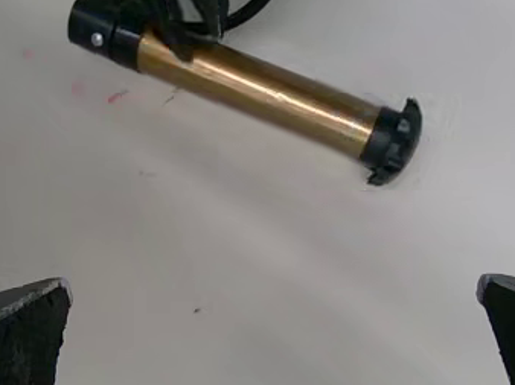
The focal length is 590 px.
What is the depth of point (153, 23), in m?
0.298
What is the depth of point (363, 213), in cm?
30.1
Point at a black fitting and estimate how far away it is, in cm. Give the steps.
Position in the image: (395, 137)
Edge pixels: (374, 185), (410, 99)
Span in the image = √((410 − 374)² + (185 − 99)²) = 93 px
Actual span ≈ 4.6 cm
Depth = focal length × actual span / span in the image = 590 × 4.6 / 93 = 29.2 cm
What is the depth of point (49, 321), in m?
0.094
